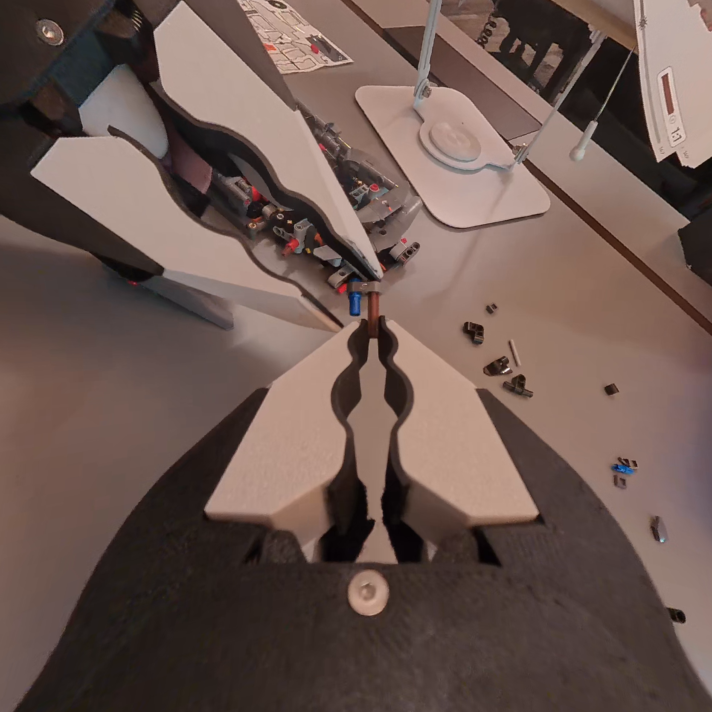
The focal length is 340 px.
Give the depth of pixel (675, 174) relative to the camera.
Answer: ~84.7 cm
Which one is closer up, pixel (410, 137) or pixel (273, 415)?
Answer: pixel (273, 415)
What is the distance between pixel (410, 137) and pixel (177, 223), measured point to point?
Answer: ~35.5 cm
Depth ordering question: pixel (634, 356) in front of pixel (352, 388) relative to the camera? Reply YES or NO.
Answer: NO
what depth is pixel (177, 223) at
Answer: ~11.3 cm
